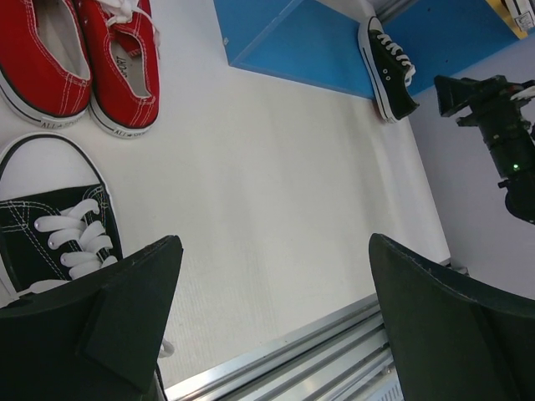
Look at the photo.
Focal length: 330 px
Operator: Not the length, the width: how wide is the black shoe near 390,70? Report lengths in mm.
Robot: 83 millimeters.
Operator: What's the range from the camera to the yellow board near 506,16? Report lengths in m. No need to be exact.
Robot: 0.49 meters.
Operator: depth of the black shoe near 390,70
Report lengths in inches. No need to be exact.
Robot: 27 inches.
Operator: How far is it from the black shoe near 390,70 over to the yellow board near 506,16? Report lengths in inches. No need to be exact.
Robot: 9 inches.
